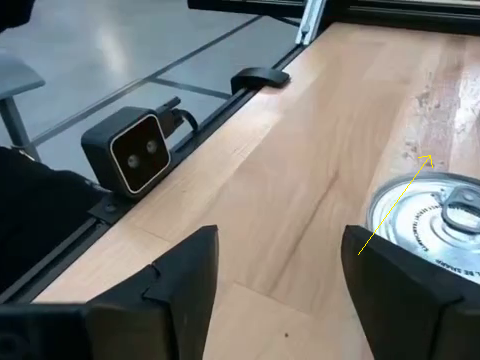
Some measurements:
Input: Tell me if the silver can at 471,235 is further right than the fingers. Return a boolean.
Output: true
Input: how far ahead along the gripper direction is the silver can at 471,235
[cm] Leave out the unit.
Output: 3.6
